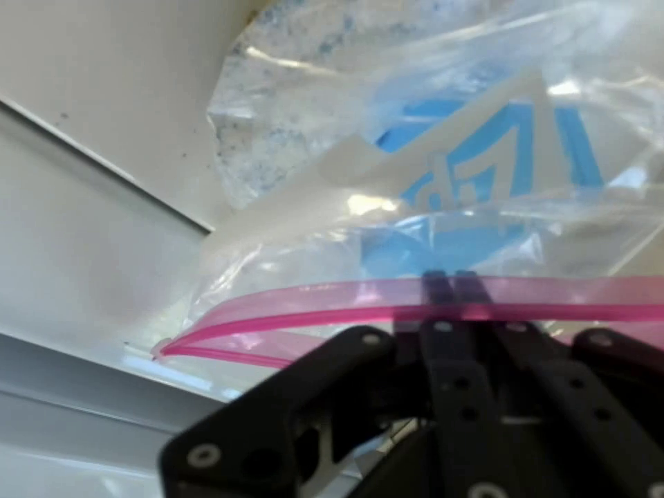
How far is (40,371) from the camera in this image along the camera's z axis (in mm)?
304

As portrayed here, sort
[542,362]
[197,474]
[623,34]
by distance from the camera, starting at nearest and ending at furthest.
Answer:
[197,474] → [542,362] → [623,34]

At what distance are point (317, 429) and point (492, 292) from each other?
6.7cm

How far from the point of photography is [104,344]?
248mm

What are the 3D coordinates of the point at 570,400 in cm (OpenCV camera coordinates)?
(4.3, 2.7, 9.0)

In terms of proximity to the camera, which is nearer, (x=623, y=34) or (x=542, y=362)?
(x=542, y=362)

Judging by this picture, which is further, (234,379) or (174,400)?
(174,400)

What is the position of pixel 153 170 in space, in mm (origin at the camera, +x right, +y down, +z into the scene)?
(-72, -32, 208)

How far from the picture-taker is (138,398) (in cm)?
35.0

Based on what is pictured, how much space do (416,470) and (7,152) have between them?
0.18 metres

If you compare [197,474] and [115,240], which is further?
[115,240]

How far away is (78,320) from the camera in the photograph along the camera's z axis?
0.23m

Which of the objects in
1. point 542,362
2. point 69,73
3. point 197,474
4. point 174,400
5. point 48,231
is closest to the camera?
point 197,474

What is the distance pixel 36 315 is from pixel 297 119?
0.458 ft

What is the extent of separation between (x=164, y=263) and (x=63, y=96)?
0.274 feet

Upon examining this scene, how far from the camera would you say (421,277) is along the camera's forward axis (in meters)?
0.16

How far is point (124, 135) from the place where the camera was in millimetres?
196

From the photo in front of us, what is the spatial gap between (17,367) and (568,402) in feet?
0.99

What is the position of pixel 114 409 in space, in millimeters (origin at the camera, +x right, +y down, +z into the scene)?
(-138, 103, 331)

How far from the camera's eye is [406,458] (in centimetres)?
8.6

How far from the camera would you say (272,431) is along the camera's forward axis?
0.297 ft

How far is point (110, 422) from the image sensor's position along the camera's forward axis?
12.72 inches

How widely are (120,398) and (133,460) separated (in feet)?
0.13
